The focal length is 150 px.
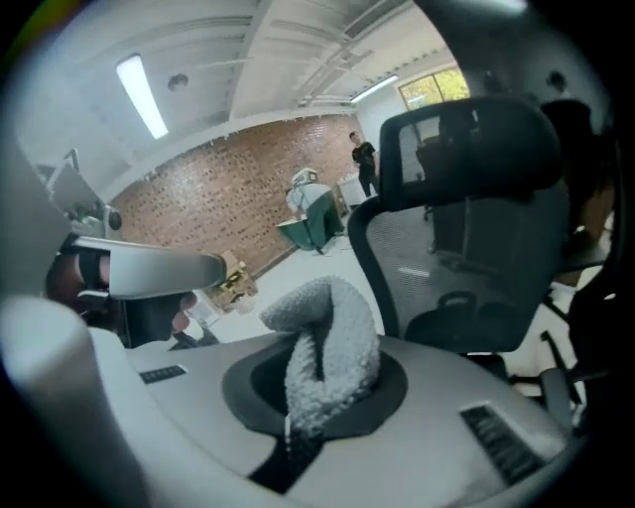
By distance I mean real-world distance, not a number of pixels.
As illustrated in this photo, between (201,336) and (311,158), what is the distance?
374.0cm

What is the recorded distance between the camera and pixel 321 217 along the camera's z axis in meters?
2.381

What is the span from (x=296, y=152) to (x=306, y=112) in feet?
3.822

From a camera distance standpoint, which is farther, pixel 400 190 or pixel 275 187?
pixel 275 187

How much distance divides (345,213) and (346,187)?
710 millimetres

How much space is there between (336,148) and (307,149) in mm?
957

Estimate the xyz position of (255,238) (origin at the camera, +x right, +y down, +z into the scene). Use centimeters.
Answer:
(-119.0, -23.1, 271.7)

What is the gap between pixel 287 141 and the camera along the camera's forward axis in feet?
9.032

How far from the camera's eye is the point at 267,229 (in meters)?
2.826

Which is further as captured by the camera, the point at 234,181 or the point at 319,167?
the point at 319,167

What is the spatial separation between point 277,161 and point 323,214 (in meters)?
1.582

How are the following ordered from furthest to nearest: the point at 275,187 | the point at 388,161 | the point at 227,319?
the point at 275,187
the point at 227,319
the point at 388,161

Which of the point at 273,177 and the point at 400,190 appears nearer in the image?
the point at 400,190

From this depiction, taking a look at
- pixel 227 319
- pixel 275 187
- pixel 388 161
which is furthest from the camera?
pixel 275 187

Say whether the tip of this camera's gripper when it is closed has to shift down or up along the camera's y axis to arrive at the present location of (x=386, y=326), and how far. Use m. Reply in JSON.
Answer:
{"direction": "down", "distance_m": 0.146}

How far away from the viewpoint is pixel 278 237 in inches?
117.28

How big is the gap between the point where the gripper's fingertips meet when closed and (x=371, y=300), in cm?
142.7

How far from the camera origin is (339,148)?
11.626 ft

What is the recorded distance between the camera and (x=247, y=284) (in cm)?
229.0

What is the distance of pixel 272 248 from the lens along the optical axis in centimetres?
293.7

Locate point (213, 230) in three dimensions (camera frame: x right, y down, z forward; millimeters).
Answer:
(-1797, -347, 2265)

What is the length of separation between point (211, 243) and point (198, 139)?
190.0 cm

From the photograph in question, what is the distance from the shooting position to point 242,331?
1688mm

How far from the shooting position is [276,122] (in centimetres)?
254.6

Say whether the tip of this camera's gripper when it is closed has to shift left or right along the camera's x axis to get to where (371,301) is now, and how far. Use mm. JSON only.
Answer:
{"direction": "right", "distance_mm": 522}

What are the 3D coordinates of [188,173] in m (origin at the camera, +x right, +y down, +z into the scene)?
(-2.181, -1.305, 1.865)

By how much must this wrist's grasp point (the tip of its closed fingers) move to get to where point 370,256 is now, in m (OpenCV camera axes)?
(0.121, -0.041, 0.207)
